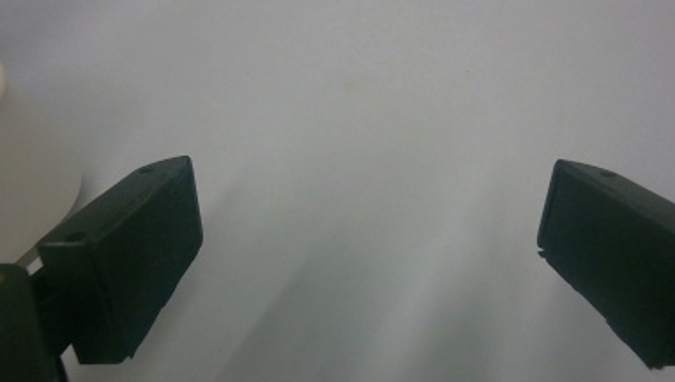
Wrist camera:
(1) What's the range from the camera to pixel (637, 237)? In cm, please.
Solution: 6.7 centimetres.
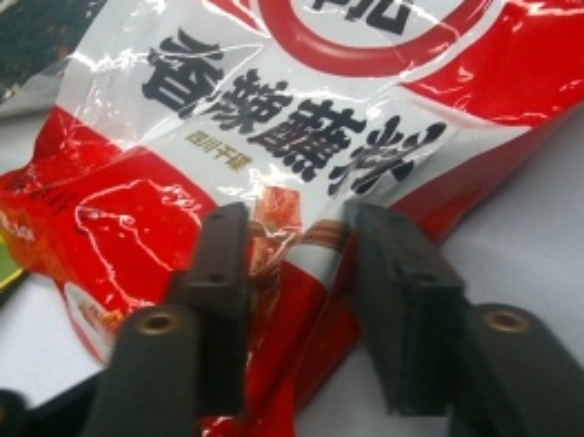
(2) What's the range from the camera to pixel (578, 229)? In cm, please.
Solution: 11.0 centimetres.
